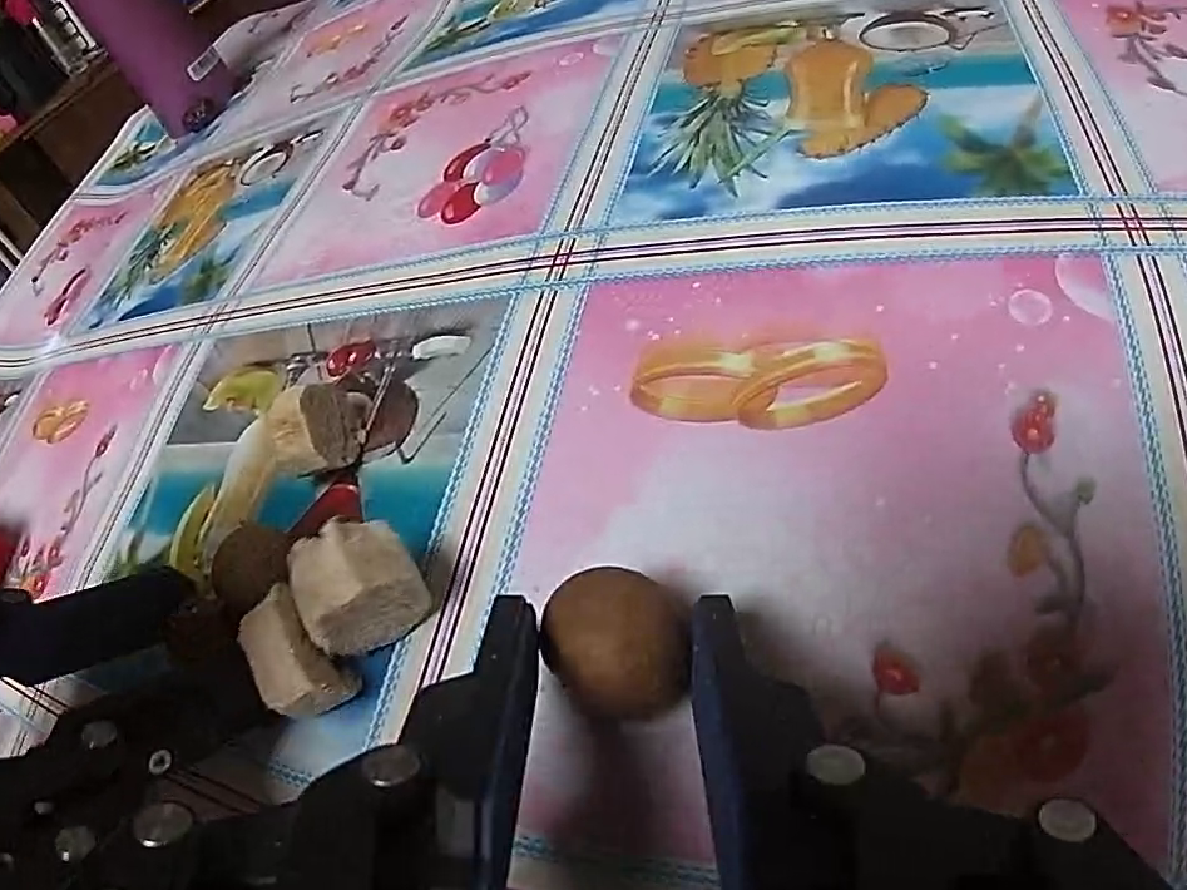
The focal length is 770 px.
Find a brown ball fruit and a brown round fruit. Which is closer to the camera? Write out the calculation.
Brown ball fruit: pixel (617, 643), depth ≈ 10.7 cm
Brown round fruit: pixel (247, 564), depth ≈ 15.0 cm
Depths: 10.7 < 15.0
Closer: brown ball fruit
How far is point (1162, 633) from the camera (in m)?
0.097
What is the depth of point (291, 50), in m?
0.455
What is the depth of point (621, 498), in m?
0.150
